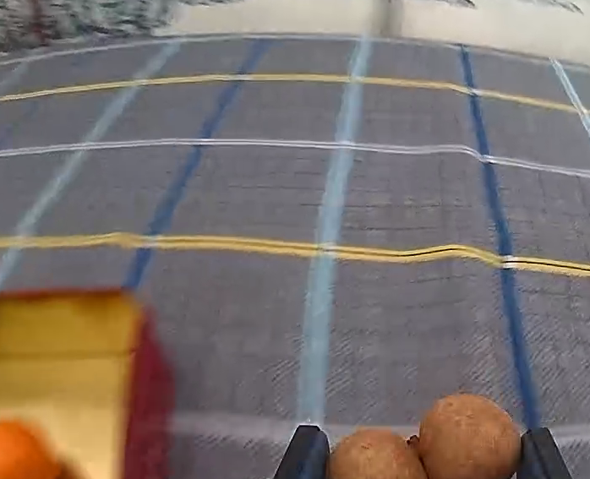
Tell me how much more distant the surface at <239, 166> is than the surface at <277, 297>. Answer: 90mm.
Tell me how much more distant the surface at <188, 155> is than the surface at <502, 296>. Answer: 115mm.
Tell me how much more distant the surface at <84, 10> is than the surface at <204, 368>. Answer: 405mm.
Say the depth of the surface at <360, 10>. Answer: 632mm.
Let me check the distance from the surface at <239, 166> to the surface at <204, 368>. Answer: 161mm.
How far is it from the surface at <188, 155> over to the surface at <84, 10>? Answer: 443mm.
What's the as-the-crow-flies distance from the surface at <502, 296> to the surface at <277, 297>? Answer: 118mm.
